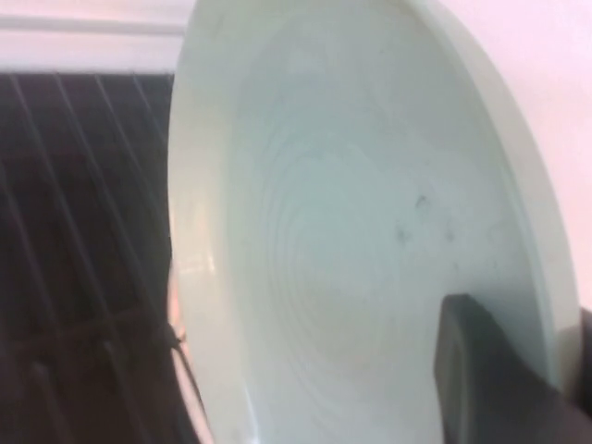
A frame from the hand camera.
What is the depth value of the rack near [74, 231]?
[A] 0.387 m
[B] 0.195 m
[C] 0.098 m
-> A
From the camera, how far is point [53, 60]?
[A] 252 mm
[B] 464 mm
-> B
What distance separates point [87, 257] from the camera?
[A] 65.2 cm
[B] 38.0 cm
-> B
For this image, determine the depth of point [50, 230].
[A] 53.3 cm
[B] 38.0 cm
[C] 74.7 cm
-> B
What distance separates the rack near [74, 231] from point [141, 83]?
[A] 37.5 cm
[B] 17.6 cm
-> B
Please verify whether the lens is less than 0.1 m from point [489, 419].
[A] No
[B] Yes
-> B
